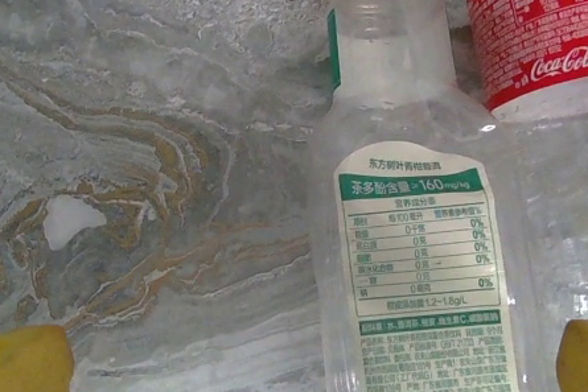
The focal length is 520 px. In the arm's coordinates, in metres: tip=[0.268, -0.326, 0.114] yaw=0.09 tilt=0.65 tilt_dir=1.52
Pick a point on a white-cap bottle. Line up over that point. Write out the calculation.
White-cap bottle: at (432, 331)
Where the gripper would land: (285, 308)
Gap right in the image ≈ 0.036 m
Gap up in the image ≈ -0.001 m
Image right, in the arm's axes = (cos(yaw), sin(yaw)) = (cos(0.09), sin(0.09)) = (0.996, 0.090)
Image up, in the arm's axes = (-sin(yaw), cos(yaw)) = (-0.090, 0.996)
Move = gap right · image right + gap up · image up = 0.036 · (0.996, 0.090) + (-0.001) · (-0.090, 0.996) = (0.036, 0.002) m
New position = tip + move = (0.268, -0.326) + (0.036, 0.002) = (0.304, -0.324) m
Distance to move = √(0.036² + 0.002²) = 0.036 m
Lined up to begin with (within 0.02 m)? 0.036 ≥ 0.02, so no
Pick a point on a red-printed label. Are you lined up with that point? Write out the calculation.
Red-printed label: at (579, 5)
Where the gripper would land: (285, 308)
Gap right in the image ≈ 0.083 m
Gap up in the image ≈ 0.090 m
Image right, in the arm's axes = (cos(yaw), sin(yaw)) = (cos(0.09), sin(0.09)) = (0.996, 0.090)
Image up, in the arm's axes = (-sin(yaw), cos(yaw)) = (-0.090, 0.996)
Move = gap right · image right + gap up · image up = 0.083 · (0.996, 0.090) + 0.090 · (-0.090, 0.996) = (0.075, 0.097) m
New position = tip + move = (0.268, -0.326) + (0.075, 0.097) = (0.343, -0.229) m
Distance to move = √(0.075² + 0.097²) = 0.123 m
Lined up (within 0.02 m)? 0.123 ≥ 0.02, so no
